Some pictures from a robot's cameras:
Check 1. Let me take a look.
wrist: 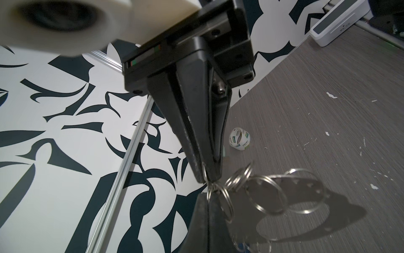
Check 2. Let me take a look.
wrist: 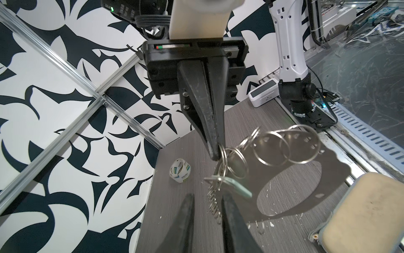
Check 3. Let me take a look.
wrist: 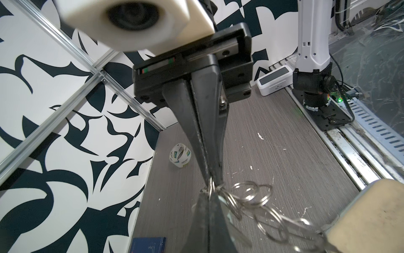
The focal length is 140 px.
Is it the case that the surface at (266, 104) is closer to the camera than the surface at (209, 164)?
nope
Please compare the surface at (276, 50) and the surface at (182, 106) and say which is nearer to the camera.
Pretty sure it's the surface at (182, 106).
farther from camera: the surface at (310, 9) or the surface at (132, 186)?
The surface at (132, 186) is farther.
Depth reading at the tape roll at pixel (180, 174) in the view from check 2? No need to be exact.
The depth is 59 cm.
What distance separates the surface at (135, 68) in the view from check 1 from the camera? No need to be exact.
That's 11 cm.
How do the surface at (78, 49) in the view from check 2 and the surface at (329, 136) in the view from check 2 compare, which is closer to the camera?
I'd say the surface at (329, 136) in the view from check 2.
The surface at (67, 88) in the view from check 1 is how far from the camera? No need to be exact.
Roughly 54 cm.
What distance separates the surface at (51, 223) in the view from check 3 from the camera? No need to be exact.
That's 40 cm.
